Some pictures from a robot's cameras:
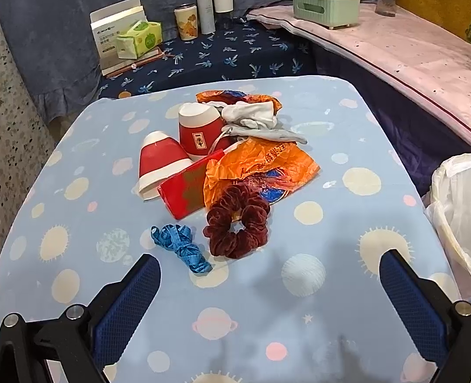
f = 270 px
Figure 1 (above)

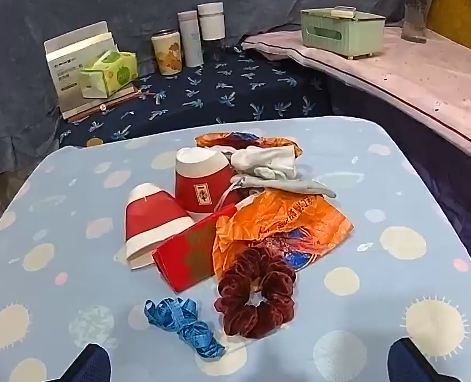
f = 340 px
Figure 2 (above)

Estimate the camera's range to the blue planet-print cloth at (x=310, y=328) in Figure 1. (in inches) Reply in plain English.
Around 8.9 inches.

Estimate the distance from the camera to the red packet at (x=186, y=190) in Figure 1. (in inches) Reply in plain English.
It's 12.7 inches away.

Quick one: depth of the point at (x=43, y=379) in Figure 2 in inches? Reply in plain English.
Roughly 9.9 inches.

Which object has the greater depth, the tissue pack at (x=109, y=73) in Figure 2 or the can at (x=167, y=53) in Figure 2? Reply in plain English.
It's the can.

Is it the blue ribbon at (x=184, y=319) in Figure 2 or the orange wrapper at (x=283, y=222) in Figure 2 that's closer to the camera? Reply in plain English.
It's the blue ribbon.

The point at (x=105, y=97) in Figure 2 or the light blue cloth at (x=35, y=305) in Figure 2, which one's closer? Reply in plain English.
The light blue cloth at (x=35, y=305) in Figure 2 is nearer.

